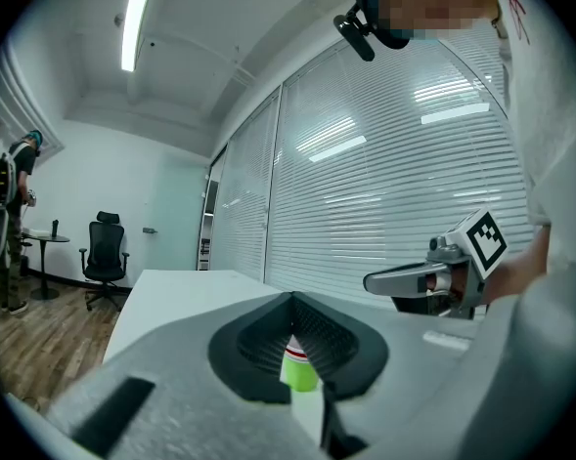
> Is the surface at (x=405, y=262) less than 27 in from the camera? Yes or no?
yes
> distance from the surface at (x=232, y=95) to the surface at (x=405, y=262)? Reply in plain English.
approx 128 in
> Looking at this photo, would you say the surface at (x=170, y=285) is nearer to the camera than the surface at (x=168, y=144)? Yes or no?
yes
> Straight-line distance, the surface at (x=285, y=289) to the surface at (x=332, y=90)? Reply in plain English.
About 45 in.
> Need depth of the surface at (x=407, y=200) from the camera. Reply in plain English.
Approximately 16 in.
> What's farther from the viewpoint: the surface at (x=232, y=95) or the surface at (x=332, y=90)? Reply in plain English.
It's the surface at (x=232, y=95).
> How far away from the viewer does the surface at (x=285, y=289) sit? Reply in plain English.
The surface at (x=285, y=289) sits about 28 in away.
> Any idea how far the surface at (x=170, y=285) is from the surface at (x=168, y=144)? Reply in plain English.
Straight line: 107 in.
